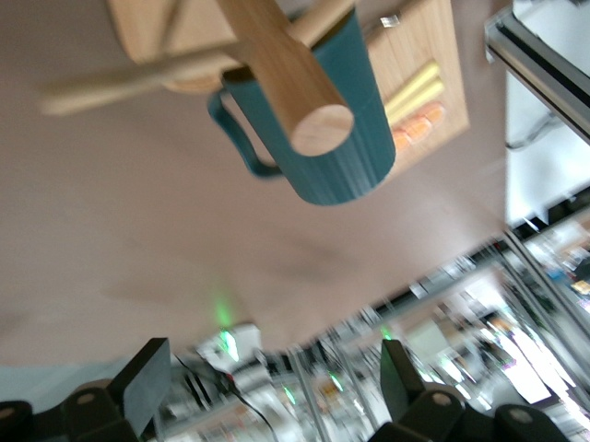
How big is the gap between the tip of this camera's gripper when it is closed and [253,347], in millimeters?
1121

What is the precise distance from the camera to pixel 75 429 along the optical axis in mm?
90

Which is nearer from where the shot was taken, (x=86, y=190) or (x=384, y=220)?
(x=86, y=190)

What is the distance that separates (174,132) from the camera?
45.8 cm

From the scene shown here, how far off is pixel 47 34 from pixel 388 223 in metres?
0.83

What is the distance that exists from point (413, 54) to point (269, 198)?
0.33 meters

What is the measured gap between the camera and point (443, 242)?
4.366 feet

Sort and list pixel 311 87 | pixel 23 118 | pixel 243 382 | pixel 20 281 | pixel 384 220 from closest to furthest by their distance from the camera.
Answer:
1. pixel 311 87
2. pixel 23 118
3. pixel 20 281
4. pixel 384 220
5. pixel 243 382

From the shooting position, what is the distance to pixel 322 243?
3.009 feet

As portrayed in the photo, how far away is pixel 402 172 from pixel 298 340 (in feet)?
3.89

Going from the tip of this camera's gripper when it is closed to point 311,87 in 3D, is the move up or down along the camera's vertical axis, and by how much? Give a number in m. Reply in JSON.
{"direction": "up", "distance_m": 0.110}

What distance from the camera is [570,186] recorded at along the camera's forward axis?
136.9 centimetres

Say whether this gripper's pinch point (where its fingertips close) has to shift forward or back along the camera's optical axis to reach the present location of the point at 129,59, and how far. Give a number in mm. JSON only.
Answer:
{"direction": "forward", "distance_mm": 197}

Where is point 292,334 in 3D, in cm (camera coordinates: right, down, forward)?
(-2.3, 49.1, 159.8)

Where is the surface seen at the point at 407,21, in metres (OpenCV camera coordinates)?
(0.134, -0.251, 0.437)

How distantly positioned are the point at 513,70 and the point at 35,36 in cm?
58.1

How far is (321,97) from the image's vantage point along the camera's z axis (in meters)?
0.12

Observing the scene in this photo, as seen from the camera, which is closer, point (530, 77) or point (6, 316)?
point (530, 77)

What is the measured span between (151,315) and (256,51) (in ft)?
2.83

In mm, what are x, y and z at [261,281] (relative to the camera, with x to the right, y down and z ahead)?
(-98, 152, 964)

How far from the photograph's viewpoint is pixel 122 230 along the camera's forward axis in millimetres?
576

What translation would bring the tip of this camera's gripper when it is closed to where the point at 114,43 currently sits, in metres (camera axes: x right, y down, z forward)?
(-0.168, -0.239, 0.181)

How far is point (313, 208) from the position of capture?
754 mm

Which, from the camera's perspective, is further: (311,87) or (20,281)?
(20,281)

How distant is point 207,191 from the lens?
0.58 m

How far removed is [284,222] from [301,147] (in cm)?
62.9

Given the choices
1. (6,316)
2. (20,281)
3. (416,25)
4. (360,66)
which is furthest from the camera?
(6,316)
